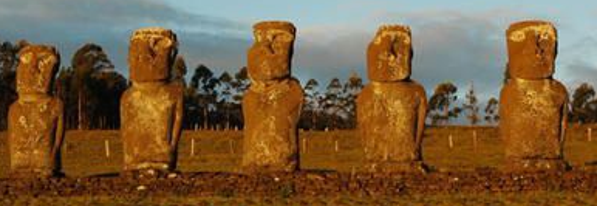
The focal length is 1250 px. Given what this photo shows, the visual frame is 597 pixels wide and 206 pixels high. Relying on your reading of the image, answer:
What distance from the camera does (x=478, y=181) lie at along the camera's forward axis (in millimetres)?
20086

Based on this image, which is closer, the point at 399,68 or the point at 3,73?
the point at 399,68

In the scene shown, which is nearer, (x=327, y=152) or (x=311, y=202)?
(x=311, y=202)

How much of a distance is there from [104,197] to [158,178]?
4.05 ft

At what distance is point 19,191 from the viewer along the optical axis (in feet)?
68.0

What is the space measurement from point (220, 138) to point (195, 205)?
3401cm

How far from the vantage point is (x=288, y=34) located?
22.0m

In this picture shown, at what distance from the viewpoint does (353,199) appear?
19295 millimetres

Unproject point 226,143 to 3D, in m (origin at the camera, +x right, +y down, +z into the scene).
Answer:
(-2.94, 1.64, 50.89)

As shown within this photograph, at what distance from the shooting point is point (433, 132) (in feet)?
186

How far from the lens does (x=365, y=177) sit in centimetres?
2039

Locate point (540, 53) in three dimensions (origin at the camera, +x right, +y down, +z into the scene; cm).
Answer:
(418, -85, 2157)

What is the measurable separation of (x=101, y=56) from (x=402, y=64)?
54.2 m

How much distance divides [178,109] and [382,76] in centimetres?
364

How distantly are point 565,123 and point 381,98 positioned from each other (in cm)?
323

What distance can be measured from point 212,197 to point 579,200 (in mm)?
5701

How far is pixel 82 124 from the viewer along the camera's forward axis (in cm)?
7135

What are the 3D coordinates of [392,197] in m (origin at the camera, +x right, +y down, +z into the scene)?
(1.45, 1.47, 19.43)

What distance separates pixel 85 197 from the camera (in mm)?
20252

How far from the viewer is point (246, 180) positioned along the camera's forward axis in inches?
813

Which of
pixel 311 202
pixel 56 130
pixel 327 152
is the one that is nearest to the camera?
pixel 311 202

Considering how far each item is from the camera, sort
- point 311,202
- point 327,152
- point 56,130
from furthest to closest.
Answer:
point 327,152 > point 56,130 > point 311,202

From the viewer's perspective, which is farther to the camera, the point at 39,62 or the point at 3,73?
the point at 3,73
